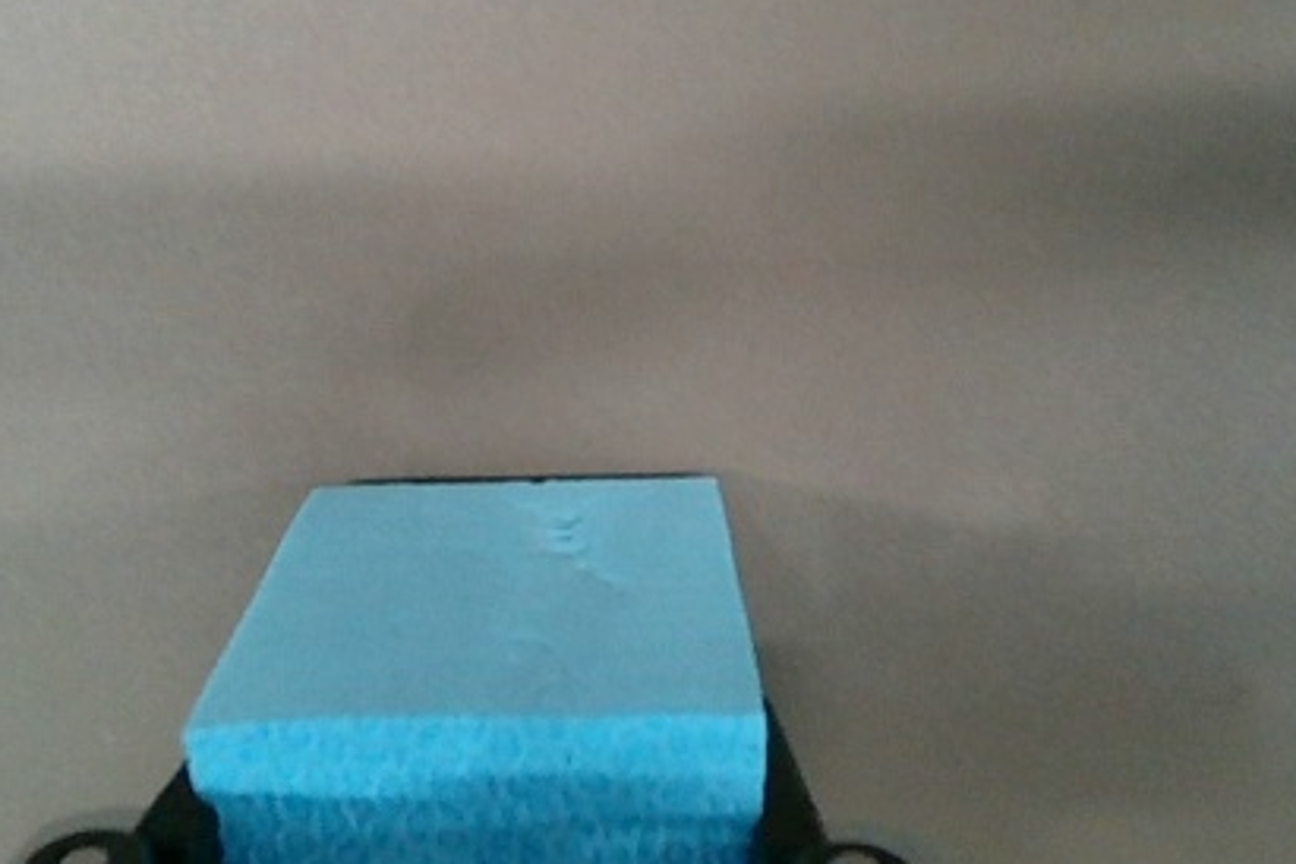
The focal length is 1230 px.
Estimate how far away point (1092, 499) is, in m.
0.178
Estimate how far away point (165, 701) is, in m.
0.200
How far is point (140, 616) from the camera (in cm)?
19.4
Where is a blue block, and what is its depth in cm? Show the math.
Pixel: (477, 733)
Opposite edges: (193, 775), (761, 775)
Size in the image = 761 - 193 = 568 px
Actual size ≈ 5.6 cm
Distance = focal length · actual size / size in the image = 1230 · 5.6 / 568 = 12.1 cm
